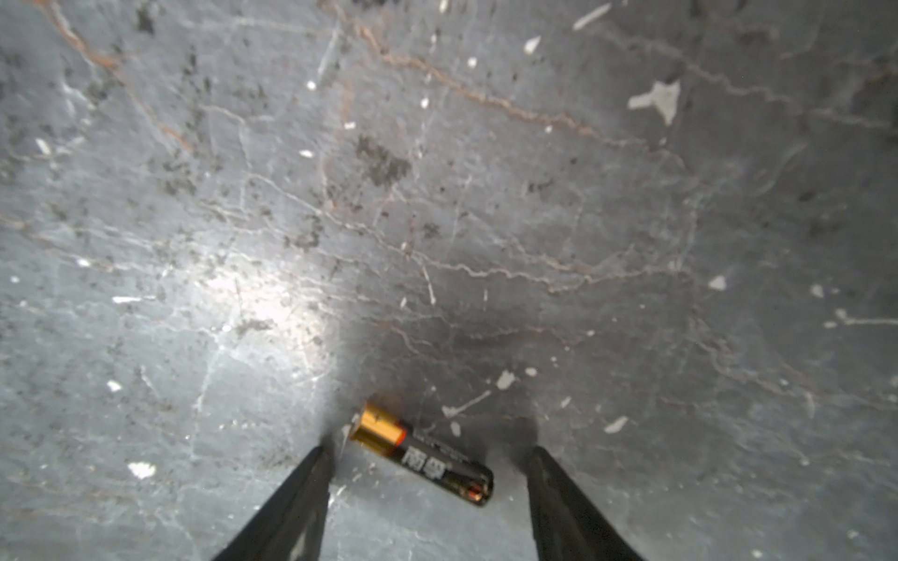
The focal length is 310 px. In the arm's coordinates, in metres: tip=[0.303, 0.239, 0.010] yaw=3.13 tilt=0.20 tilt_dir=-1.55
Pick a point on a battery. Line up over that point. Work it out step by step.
Battery: at (381, 431)
Where the gripper would land: (426, 460)
Error right in the image ≈ -0.013 m
Error up in the image ≈ 0.013 m
Image right, in the arm's axes = (cos(yaw), sin(yaw)) = (cos(3.13), sin(3.13)) = (-1.000, 0.012)
Image up, in the arm's axes = (-sin(yaw), cos(yaw)) = (-0.012, -1.000)
Move = error right · image right + error up · image up = -0.013 · (-1.000, 0.012) + 0.013 · (-0.012, -1.000) = (0.013, -0.013) m
Target = tip + move = (0.303, 0.239) + (0.013, -0.013) = (0.316, 0.226) m
Length of the move = √(0.013² + (-0.013)²) = 0.018 m
Lined up before moving (within 0.02 m)? 0.018 < 0.02, so yes
